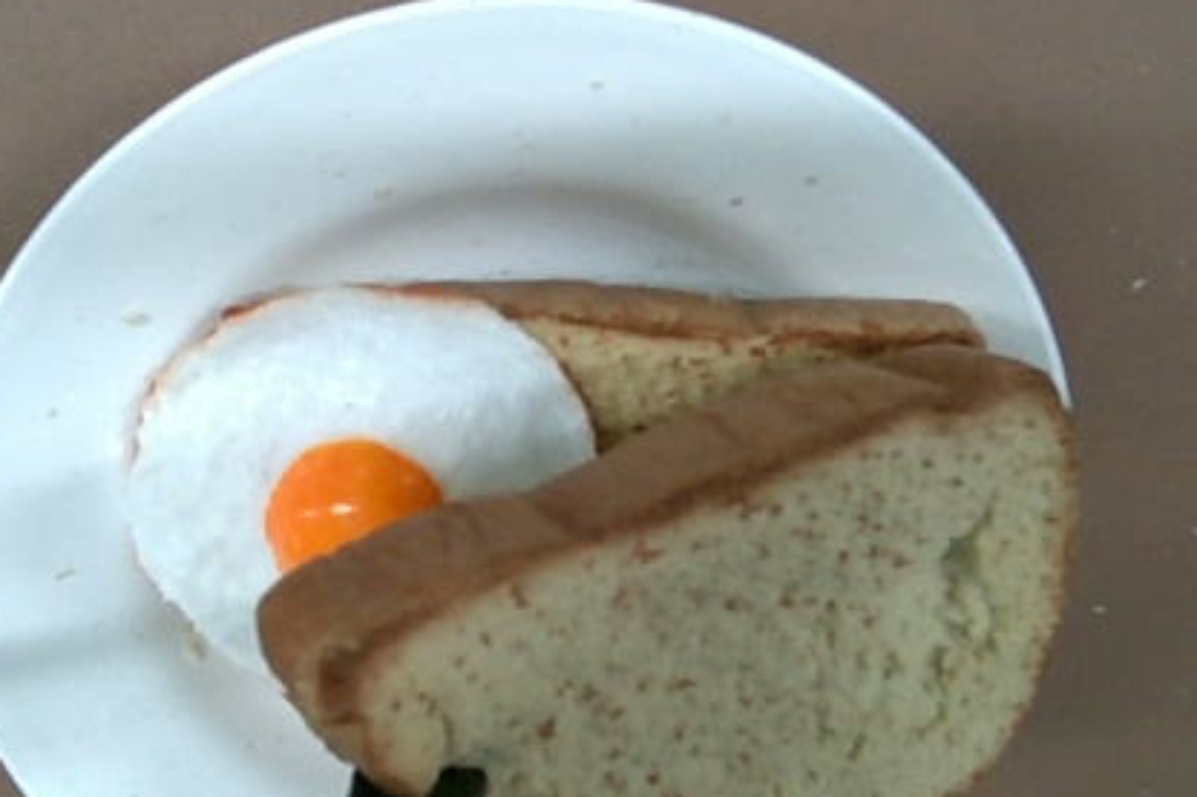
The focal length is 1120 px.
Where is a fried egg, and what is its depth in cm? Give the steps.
Pixel: (361, 441)
Opposite edges: (142, 561), (508, 322)
Size in pixels = √((508 - 142)² + (561 - 322)²) = 437 px
Actual size ≈ 8.7 cm
Distance from the camera = focal length × actual size / size in pixels = 1120 × 8.7 / 437 = 22.3 cm
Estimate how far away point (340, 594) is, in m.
0.152
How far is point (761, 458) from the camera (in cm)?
16.6
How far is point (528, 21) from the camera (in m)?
0.182
